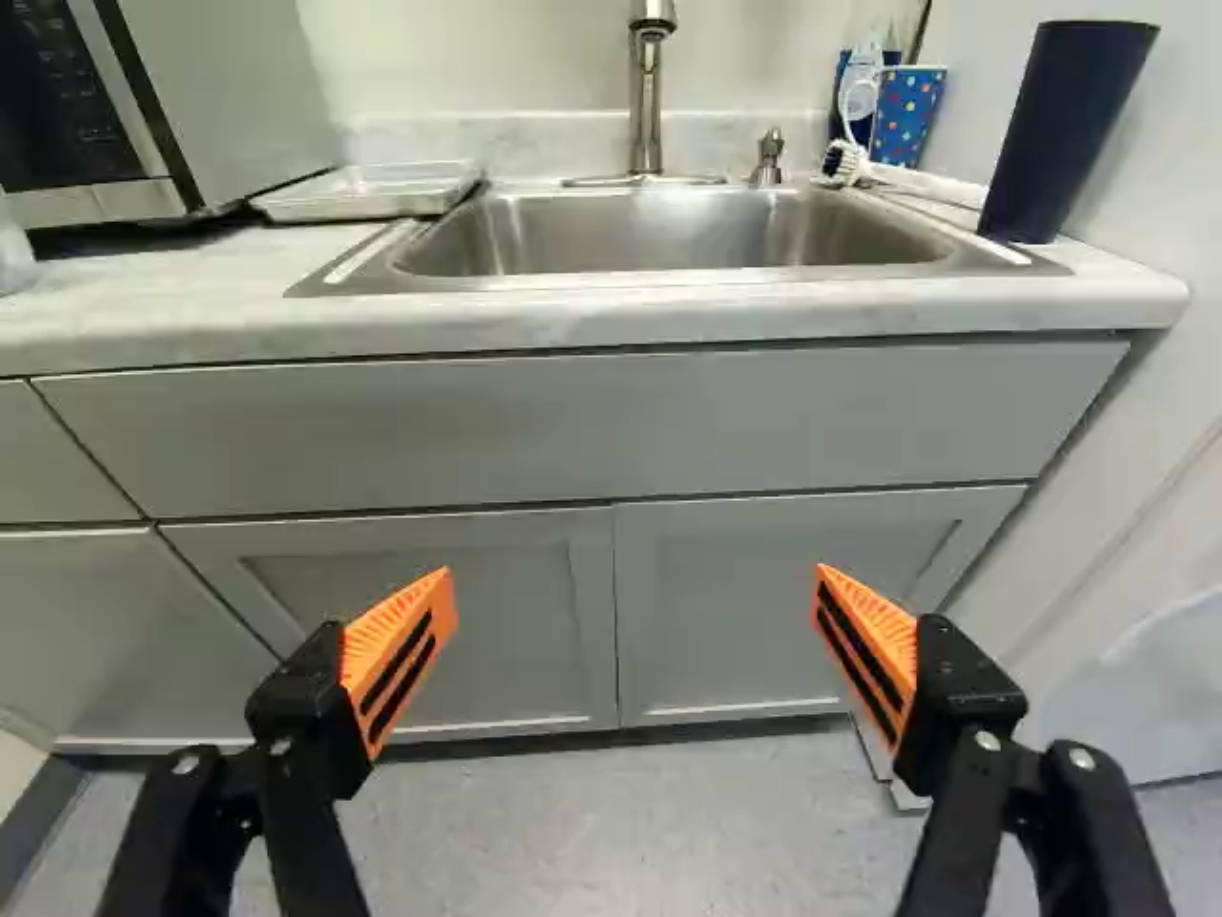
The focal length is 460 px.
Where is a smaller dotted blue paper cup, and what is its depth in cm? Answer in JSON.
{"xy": [909, 90], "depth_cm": 61.1}
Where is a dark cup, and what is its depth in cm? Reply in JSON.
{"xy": [1083, 65], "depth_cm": 34.8}
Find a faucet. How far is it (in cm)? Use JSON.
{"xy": [642, 144], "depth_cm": 67.8}
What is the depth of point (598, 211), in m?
0.70
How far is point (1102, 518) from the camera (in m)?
0.43
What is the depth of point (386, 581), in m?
0.52
